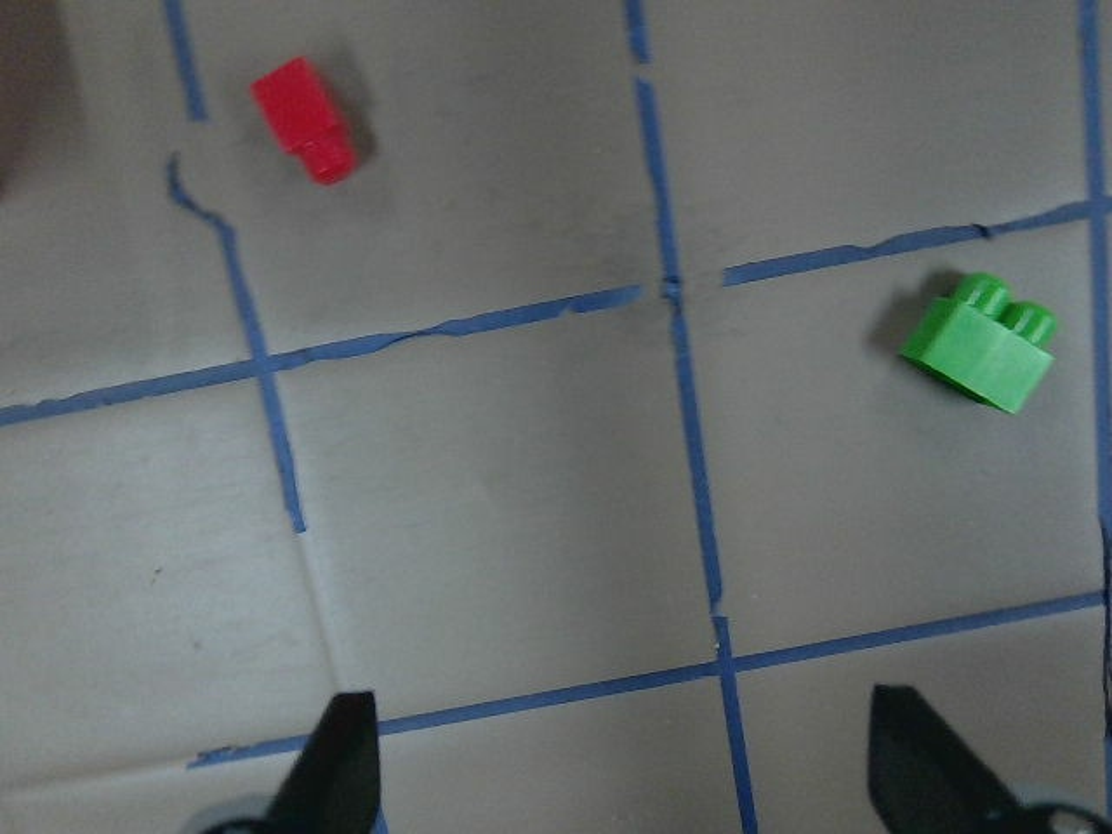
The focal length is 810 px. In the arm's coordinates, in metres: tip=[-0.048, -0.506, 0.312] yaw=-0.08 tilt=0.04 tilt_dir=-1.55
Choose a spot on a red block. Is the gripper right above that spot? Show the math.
Red block: at (306, 122)
Spot straight below the gripper: (578, 432)
Gap right in the image ≈ -0.134 m
Gap up in the image ≈ 0.168 m
Image right, in the arm's axes = (cos(yaw), sin(yaw)) = (cos(-0.08), sin(-0.08)) = (0.997, -0.080)
Image up, in the arm's axes = (-sin(yaw), cos(yaw)) = (0.080, 0.997)
Move = gap right * image right + gap up * image up = -0.134 * (0.997, -0.080) + 0.168 * (0.080, 0.997) = (-0.120, 0.178) m
Target = tip + move = (-0.048, -0.506) + (-0.120, 0.178) = (-0.168, -0.328) m
Distance to move = sqrt((-0.120)^2 + 0.178^2) = 0.215 m
Lined up (within 0.02 m)? 0.215 >= 0.02, so no
